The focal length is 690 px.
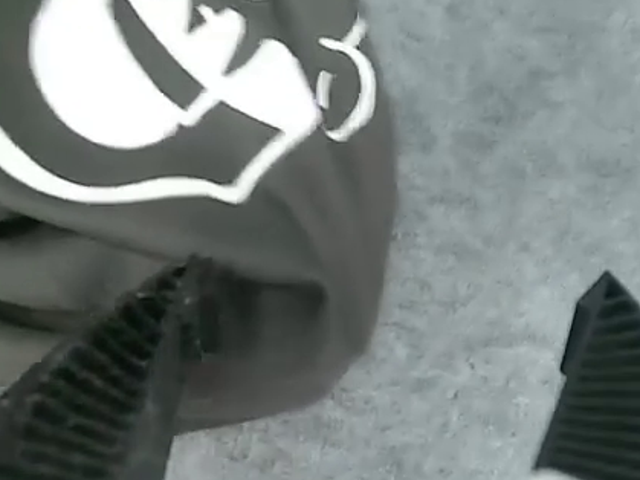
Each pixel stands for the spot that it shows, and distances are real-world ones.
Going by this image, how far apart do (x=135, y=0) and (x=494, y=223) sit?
137mm

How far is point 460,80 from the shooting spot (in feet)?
0.704

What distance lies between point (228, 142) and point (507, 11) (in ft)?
0.325

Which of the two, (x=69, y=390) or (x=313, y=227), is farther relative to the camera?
(x=313, y=227)

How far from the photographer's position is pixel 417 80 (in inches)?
8.24

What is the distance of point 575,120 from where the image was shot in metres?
0.236

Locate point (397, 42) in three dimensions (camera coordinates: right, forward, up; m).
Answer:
(0.023, 0.204, 0.058)

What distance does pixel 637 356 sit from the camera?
0.106 metres

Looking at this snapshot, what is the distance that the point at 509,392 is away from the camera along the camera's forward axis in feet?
0.880

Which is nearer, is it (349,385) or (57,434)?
(57,434)

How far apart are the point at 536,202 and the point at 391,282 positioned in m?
0.057

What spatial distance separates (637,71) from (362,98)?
0.102 m

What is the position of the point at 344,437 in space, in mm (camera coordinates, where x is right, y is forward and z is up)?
(8, 246, -67)

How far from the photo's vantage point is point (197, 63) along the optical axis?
17.4 centimetres

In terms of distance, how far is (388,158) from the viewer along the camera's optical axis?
0.212 m

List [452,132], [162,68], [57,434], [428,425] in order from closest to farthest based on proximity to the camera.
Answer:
[57,434], [162,68], [452,132], [428,425]

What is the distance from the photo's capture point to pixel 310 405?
0.777 ft

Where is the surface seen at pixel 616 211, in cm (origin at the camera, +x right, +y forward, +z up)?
(10.4, 25.7, 1.1)

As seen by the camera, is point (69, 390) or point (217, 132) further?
point (217, 132)

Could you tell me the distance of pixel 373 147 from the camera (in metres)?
0.206

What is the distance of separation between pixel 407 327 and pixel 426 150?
0.061m

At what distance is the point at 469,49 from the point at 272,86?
0.068 m

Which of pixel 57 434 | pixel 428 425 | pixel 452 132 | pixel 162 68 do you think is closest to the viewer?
pixel 57 434
